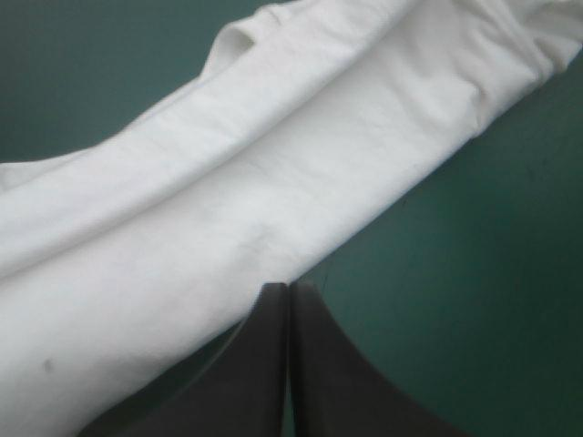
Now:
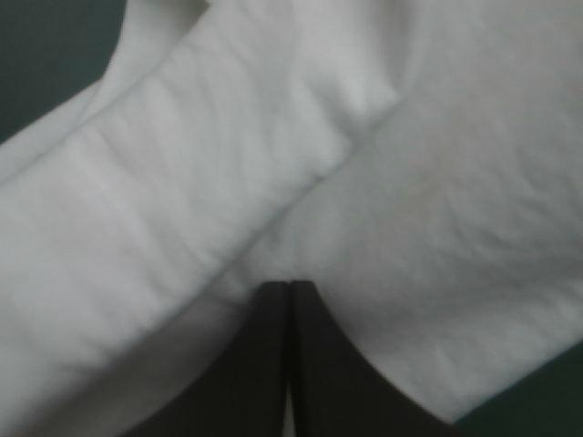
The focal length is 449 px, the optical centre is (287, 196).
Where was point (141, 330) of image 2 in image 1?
[215, 165]
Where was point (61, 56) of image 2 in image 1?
[180, 68]
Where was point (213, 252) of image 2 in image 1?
[245, 134]
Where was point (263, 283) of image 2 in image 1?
moved
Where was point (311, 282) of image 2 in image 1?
moved
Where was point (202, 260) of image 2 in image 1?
[240, 138]
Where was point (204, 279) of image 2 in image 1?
[241, 147]
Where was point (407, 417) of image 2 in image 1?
on the gripper
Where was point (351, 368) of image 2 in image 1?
on the gripper
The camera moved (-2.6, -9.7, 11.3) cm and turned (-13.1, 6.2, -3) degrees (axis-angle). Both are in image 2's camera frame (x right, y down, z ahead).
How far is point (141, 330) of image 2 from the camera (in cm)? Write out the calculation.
Match in image 1: (215, 165)
Lens distortion: small
Without the rotation = (215, 165) rotated by (13.1, -6.2, 3) degrees = (164, 51)
Shift in y = 51 − 330 = -279 px
Pixels from centre = 51 − 196 = -145 px
Depth = (focal length × move down − pixels from centre × move ahead) ÷ shift = (449 × (-9.7) − (-145) × 11.3) ÷ (-279) = (-4355.3 − (-1638.5)) ÷ (-279) = -2716.8 ÷ (-279) = 9.7 cm
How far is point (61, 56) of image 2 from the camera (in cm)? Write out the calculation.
Match in image 1: (180, 68)
Lens distortion: small
Without the rotation = (180, 68) rotated by (13.1, -6.2, 3) degrees = (124, -68)
Shift in y = -68 − 56 = -124 px
Pixels from centre = -68 − 196 = -264 px
Depth = (focal length × move down − pixels from centre × move ahead) ÷ shift = (449 × (-9.7) − (-264) × 11.3) ÷ (-124) = (-4355.3 − (-2983.2)) ÷ (-124) = -1372.1 ÷ (-124) = 11.1 cm
